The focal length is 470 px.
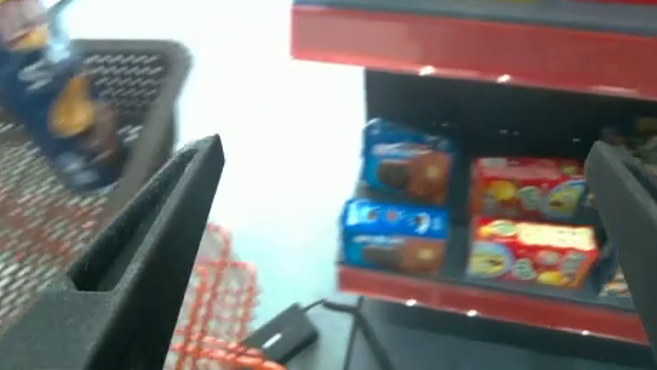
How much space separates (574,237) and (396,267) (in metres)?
0.222

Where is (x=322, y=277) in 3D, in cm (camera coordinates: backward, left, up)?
(-110.2, 1.3, -21.1)

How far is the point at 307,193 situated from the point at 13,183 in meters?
0.848

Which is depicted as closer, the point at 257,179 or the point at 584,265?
the point at 584,265

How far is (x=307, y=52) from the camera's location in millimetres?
361

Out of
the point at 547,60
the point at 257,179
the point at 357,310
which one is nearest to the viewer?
the point at 547,60

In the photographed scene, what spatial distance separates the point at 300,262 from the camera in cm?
113.1

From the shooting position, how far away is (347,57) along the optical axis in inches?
13.96

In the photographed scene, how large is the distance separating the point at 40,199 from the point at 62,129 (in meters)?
0.091

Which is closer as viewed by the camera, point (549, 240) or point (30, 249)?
point (30, 249)

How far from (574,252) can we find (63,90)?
0.536 m

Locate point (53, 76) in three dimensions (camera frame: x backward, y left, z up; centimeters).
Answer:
(-32.9, 17.9, 7.1)

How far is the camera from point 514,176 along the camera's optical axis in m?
0.590

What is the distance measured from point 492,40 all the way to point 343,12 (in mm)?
106

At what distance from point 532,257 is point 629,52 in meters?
0.325

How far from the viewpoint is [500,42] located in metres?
0.323

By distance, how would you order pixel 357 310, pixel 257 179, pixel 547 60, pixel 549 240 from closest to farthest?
pixel 547 60 → pixel 549 240 → pixel 357 310 → pixel 257 179

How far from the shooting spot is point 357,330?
94.6cm

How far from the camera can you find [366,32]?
344mm

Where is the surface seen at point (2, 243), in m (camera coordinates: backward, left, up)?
(-0.388, 0.248, -0.045)

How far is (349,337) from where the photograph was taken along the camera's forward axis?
3.107ft

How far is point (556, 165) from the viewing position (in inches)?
23.35

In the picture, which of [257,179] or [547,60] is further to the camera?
[257,179]
